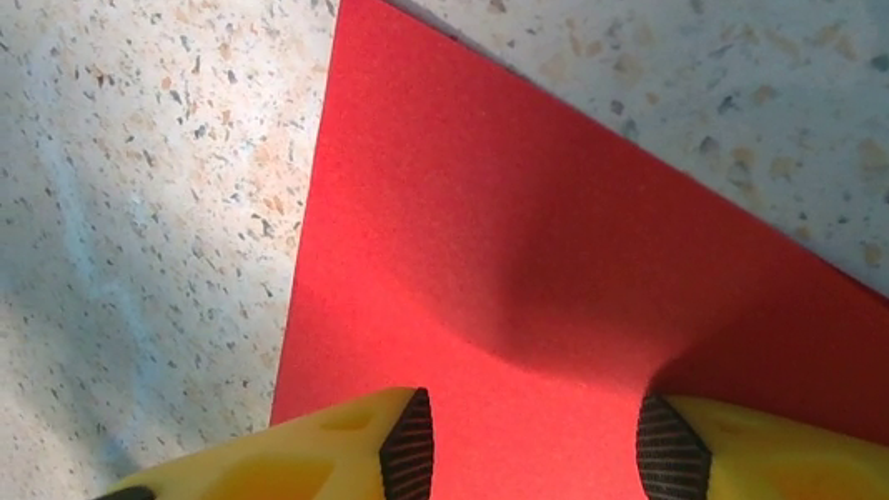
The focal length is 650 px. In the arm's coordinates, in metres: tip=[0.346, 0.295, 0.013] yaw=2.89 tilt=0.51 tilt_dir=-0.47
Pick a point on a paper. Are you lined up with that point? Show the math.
Paper: at (500, 245)
Spot straight below the gripper: (562, 396)
Error right in the picture ≈ -0.010 m
Error up in the picture ≈ 0.023 m
Picture right, in the arm's axes = (cos(yaw), sin(yaw)) = (cos(2.89), sin(2.89)) = (-0.969, 0.249)
Picture up, in the arm's axes = (-sin(yaw), cos(yaw)) = (-0.249, -0.969)
Move = error right * picture right + error up * picture up = -0.010 * (-0.969, 0.249) + 0.023 * (-0.249, -0.969) = (0.004, -0.025) m
Goal = tip + move = (0.346, 0.295) + (0.004, -0.025) = (0.350, 0.270) m
Length of the move = sqrt(0.004^2 + (-0.025)^2) = 0.025 m
Lined up (within 0.02 m)? 0.025 >= 0.02, so no
